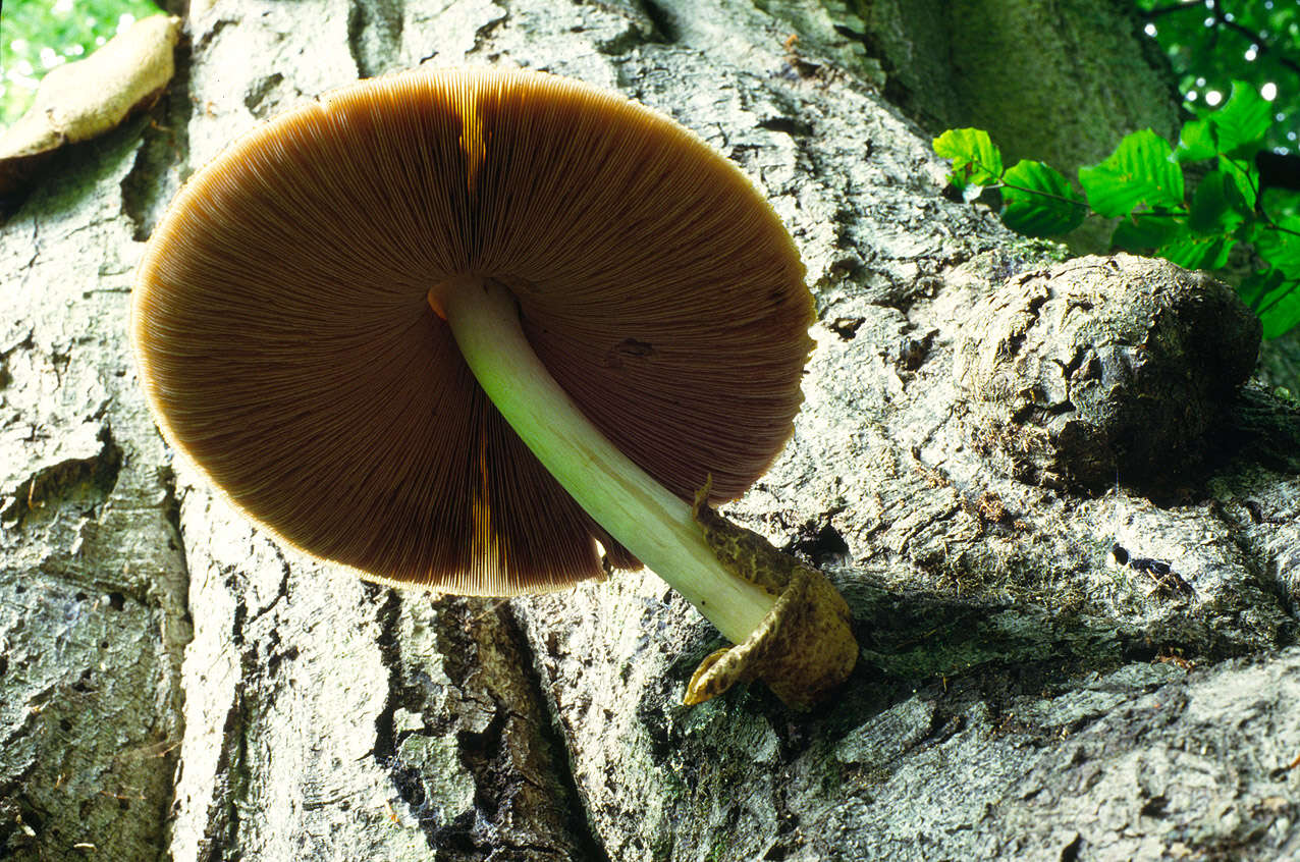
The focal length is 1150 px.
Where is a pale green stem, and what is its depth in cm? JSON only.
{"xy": [590, 460], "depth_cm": 21.7}
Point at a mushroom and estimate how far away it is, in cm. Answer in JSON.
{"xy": [495, 349], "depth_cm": 23.4}
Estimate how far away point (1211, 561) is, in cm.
18.9
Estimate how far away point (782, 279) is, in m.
0.224
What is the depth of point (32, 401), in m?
0.309
